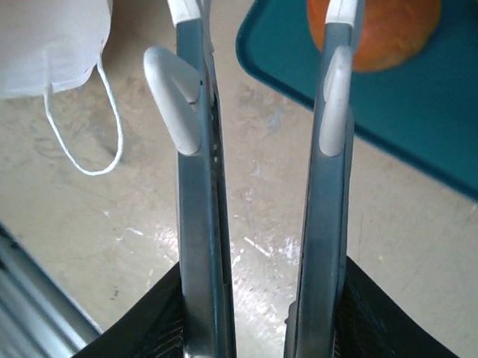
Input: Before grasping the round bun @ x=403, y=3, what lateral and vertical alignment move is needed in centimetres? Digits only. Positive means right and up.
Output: (9.0, 5.7)
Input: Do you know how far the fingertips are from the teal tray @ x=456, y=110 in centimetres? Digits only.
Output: 21.6
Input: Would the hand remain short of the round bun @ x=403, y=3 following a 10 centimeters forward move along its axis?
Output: Yes
